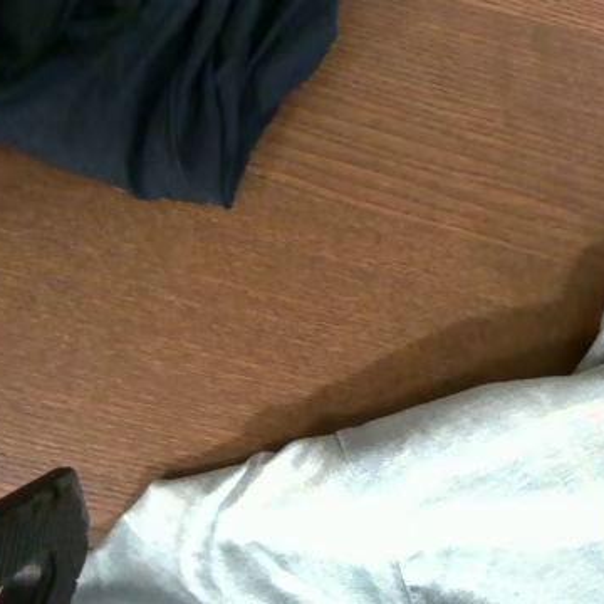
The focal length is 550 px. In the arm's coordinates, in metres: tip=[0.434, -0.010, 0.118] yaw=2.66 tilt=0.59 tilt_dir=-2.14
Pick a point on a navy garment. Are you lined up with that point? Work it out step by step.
Navy garment: at (130, 89)
Spot straight below the gripper: (331, 426)
Gap right in the picture ≈ -0.075 m
Gap up in the picture ≈ 0.122 m
Picture right, in the arm's axes = (cos(yaw), sin(yaw)) = (cos(2.66), sin(2.66)) = (-0.886, 0.463)
Picture up, in the arm's axes = (-sin(yaw), cos(yaw)) = (-0.463, -0.886)
Move = gap right * picture right + gap up * picture up = -0.075 * (-0.886, 0.463) + 0.122 * (-0.463, -0.886) = (0.010, -0.143) m
New position = tip + move = (0.434, -0.010) + (0.010, -0.143) = (0.444, -0.153) m
Length of the move = sqrt(0.010^2 + (-0.143)^2) = 0.143 m
Lined up (within 0.02 m)? 0.143 >= 0.02, so no
